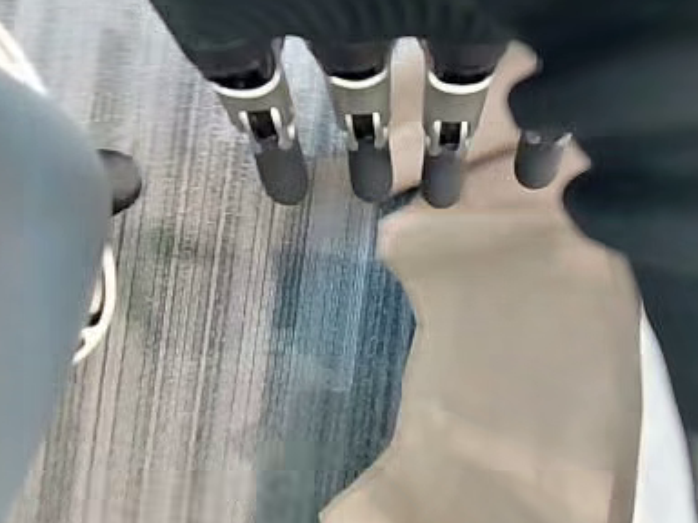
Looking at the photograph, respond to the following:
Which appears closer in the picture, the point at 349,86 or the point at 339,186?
the point at 349,86

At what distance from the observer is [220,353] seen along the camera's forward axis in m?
0.592

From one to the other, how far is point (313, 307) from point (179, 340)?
5.50 inches

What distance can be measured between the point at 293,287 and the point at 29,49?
0.336 meters

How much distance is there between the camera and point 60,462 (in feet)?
1.876

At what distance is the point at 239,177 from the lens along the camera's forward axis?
0.576 meters

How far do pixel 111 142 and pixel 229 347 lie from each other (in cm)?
23.7

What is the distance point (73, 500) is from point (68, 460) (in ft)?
0.133

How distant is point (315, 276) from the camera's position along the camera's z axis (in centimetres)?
60.4

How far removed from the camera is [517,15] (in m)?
0.064

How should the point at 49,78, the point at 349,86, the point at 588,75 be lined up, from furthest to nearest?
the point at 49,78 > the point at 349,86 > the point at 588,75

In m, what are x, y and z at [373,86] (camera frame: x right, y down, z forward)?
(0.007, -0.050, 0.152)

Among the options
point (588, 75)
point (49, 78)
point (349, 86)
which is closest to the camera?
point (588, 75)

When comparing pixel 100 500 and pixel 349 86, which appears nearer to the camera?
pixel 349 86

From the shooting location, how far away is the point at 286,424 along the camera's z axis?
2.013ft

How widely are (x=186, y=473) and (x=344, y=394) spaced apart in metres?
0.178

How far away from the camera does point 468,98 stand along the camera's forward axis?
15.1 centimetres

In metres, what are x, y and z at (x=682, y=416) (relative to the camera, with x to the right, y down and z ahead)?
(0.045, 0.021, 0.073)

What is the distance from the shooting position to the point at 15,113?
0.162 meters

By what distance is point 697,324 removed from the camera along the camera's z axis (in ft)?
0.210

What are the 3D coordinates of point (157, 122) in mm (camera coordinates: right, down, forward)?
(-190, -139, 555)

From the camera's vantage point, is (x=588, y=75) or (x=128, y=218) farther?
(x=128, y=218)

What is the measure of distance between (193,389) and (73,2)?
394 millimetres
